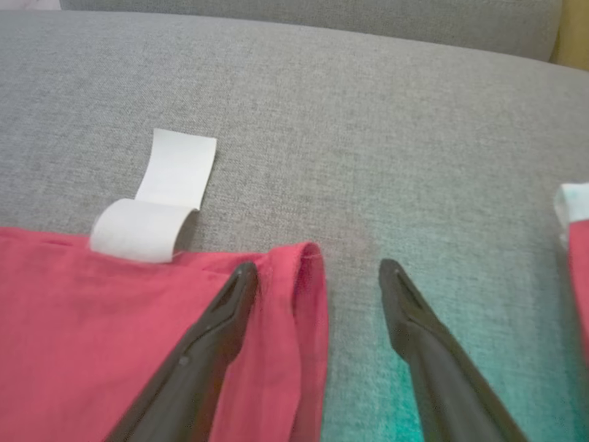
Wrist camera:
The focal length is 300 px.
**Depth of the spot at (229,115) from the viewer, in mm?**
approximately 148 mm

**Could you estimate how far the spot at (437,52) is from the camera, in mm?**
approximately 183 mm

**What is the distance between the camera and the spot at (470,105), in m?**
approximately 0.15 m

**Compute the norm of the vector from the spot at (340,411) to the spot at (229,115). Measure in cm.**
approximately 13 cm

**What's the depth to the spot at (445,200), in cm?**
approximately 12 cm

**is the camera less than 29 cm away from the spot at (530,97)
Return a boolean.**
true

